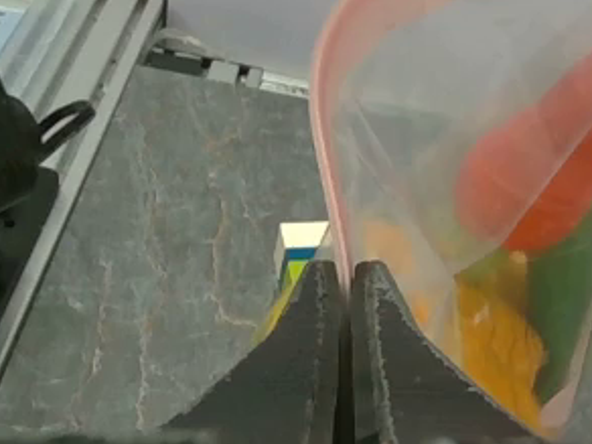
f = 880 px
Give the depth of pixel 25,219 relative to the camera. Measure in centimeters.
52
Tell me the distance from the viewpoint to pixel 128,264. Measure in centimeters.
52
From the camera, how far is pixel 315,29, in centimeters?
70
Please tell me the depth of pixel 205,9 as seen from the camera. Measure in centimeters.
70
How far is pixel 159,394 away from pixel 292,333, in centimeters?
37
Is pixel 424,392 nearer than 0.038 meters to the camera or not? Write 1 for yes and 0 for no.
0
